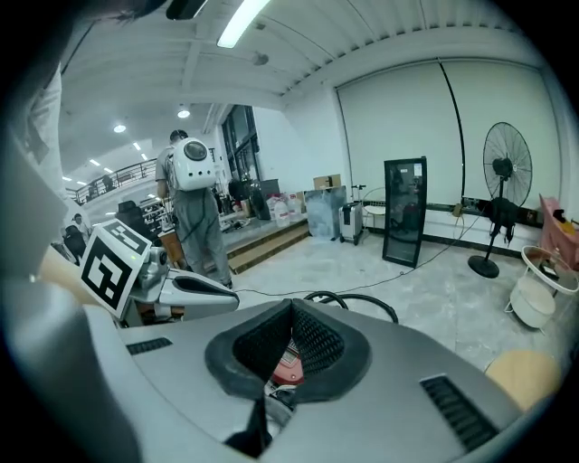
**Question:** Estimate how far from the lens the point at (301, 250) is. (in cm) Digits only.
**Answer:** 187.6

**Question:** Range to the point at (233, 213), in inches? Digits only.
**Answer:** 170.5

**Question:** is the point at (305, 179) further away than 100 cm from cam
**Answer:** yep

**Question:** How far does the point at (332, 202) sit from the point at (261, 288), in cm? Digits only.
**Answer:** 140.1

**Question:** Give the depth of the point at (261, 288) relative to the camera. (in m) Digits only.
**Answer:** 1.262

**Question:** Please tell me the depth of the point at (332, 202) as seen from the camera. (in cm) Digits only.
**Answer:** 180.4

